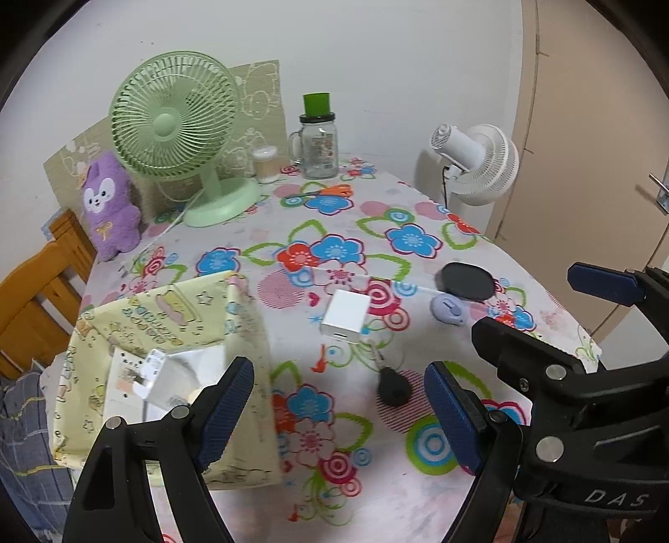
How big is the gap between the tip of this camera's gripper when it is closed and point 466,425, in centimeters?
7.5

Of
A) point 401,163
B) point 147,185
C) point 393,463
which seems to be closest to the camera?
point 393,463

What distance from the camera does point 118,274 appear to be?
0.351 meters

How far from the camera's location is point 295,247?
35.7 centimetres

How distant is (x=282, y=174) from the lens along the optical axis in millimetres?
542

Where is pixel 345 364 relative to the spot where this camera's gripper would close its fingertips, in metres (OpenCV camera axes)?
(0.008, 0.034, 0.107)

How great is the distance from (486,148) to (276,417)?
0.831 meters

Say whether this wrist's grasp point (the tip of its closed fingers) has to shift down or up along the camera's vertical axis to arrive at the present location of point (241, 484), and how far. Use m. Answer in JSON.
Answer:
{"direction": "down", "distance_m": 0.072}

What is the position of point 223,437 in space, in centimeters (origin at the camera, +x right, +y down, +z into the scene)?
(-4.1, 5.2, 7.5)

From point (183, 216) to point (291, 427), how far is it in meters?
0.451

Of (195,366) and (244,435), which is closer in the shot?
(244,435)

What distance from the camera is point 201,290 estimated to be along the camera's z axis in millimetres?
189

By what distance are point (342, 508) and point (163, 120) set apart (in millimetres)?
471

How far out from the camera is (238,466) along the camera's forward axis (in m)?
0.099

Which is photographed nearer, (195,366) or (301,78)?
(195,366)

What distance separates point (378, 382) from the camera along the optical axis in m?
0.225

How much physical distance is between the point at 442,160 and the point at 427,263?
71.2cm

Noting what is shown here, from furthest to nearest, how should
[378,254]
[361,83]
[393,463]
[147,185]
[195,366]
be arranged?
[361,83], [147,185], [378,254], [195,366], [393,463]

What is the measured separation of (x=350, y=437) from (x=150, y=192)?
609mm

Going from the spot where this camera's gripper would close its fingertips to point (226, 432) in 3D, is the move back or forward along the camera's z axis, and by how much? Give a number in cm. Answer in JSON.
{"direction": "back", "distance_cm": 5.2}

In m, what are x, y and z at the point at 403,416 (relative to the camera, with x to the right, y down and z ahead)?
(0.058, 0.109, 0.201)

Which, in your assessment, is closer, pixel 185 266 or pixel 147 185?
pixel 185 266

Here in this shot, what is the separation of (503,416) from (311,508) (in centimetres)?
17.3

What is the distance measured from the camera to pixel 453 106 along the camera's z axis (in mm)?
644

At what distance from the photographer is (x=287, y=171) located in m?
0.553

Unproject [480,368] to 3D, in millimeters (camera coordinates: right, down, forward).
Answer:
(145, 77, 223)

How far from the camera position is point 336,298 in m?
0.261
